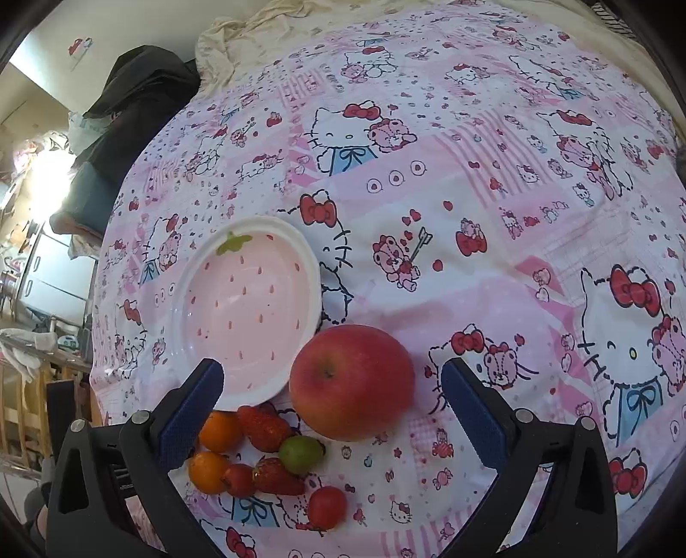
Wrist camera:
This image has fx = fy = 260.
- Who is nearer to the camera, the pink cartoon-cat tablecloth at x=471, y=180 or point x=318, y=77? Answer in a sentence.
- The pink cartoon-cat tablecloth at x=471, y=180 is closer to the camera.
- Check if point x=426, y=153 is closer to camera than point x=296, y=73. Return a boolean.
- true
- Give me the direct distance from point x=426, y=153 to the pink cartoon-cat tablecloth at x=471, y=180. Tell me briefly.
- Somewhere around 53 millimeters.
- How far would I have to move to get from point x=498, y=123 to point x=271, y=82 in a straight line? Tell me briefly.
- Roughly 463 millimeters in a straight line.
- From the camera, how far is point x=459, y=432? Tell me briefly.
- Around 135 millimeters.
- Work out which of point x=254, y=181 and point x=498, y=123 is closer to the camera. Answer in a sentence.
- It looks like point x=498, y=123 is nearer.
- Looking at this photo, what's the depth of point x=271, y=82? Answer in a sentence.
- It's about 427 millimeters away.
